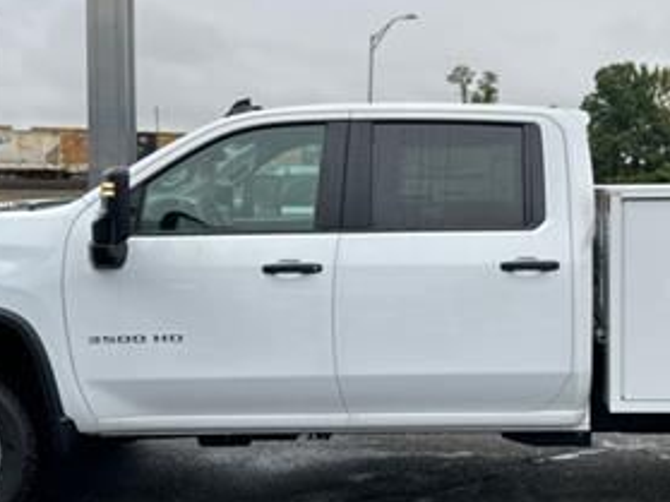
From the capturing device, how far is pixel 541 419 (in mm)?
5077

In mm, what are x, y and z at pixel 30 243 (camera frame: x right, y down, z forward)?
(-1360, -29, 5283)

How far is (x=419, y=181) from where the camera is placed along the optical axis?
5.14 meters

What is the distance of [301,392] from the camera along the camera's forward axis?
202 inches

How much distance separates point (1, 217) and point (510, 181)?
2.35 meters

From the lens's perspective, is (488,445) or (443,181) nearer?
(443,181)

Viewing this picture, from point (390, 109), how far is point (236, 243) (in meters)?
0.95

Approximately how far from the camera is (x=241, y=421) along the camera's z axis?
5.22 meters

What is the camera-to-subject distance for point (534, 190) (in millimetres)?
5057

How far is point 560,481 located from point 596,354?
4.37 ft

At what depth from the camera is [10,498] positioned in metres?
5.38

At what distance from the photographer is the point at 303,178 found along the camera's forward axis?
17.1 ft

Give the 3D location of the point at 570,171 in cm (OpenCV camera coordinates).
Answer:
(108, -36, 506)

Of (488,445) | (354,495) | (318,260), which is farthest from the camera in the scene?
(488,445)

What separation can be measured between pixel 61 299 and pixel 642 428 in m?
2.72

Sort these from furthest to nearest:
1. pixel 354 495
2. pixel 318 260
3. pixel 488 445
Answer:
pixel 488 445, pixel 354 495, pixel 318 260

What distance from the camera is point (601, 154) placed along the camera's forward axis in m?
77.6

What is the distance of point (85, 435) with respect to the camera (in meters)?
5.42

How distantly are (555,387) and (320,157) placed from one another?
4.95ft

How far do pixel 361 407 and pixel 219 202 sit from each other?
1133 millimetres

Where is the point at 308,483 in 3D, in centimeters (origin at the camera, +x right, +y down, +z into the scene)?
(-14, 130, 627)

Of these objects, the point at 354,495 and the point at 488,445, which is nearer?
the point at 354,495

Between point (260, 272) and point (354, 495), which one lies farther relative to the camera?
point (354, 495)
